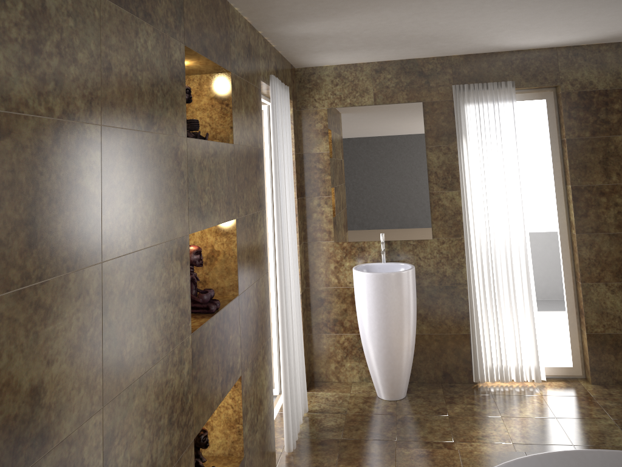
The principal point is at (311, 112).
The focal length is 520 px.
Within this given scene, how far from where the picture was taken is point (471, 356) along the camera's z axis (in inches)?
156

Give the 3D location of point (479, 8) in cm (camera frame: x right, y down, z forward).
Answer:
(95, -59, 296)

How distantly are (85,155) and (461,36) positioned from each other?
2841 mm

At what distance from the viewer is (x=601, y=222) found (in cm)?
390

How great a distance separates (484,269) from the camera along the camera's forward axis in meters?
3.99

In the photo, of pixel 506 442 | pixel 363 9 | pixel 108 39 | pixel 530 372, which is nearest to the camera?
pixel 108 39

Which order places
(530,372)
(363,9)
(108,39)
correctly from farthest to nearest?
1. (530,372)
2. (363,9)
3. (108,39)

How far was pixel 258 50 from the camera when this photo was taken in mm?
3173

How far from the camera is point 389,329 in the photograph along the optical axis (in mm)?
3654

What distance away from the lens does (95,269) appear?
133 cm

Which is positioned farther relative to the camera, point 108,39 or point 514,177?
point 514,177

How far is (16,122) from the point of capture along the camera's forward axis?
109cm

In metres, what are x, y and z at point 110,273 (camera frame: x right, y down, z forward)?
(-0.54, 0.43, 1.40)

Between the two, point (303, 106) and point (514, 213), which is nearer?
point (514, 213)

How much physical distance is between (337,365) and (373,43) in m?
2.50

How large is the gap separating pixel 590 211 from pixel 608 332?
0.87 meters

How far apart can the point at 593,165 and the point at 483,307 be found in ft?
4.43

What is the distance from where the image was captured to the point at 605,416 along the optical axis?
3324 mm

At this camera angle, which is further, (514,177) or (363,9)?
(514,177)

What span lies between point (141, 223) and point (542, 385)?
11.7 feet

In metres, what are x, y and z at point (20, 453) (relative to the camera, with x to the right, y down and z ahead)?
(-0.57, 0.67, 1.04)

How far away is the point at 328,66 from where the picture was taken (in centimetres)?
435

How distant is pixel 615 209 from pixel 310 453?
107 inches
